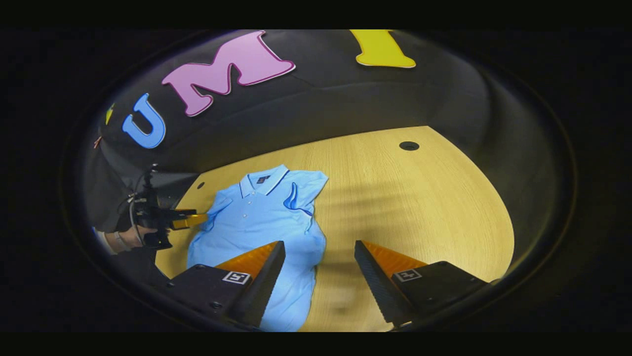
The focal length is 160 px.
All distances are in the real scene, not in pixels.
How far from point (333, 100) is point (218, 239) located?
0.580 m

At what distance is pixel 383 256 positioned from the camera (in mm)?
104

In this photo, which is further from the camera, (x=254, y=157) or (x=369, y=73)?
(x=254, y=157)

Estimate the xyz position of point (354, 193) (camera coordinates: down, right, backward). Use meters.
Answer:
(0.029, 0.088, -0.357)

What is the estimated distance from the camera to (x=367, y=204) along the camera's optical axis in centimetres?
32.5

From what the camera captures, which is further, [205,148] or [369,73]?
[205,148]

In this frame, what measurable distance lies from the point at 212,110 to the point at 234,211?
395 mm

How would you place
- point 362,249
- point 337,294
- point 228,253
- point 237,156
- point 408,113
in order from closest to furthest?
point 362,249, point 337,294, point 228,253, point 408,113, point 237,156

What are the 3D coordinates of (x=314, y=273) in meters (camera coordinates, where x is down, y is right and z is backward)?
(0.187, -0.004, -0.242)

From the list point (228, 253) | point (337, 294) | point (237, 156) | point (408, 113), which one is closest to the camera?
point (337, 294)

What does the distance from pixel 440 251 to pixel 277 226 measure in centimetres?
34.7

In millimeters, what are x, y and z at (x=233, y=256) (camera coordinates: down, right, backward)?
(202, -201, -301)

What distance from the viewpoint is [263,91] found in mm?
376

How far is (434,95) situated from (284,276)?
0.745m

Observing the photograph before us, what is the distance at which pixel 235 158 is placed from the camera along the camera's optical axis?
2.126 ft

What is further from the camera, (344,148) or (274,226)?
(344,148)

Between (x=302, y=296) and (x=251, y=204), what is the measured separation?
0.311m

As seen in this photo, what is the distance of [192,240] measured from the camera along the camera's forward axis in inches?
15.12

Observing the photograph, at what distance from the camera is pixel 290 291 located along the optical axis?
0.217 meters

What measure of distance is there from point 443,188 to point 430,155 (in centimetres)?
13.6

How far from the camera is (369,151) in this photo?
1.506ft

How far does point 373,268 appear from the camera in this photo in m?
0.090

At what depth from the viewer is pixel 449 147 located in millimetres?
367
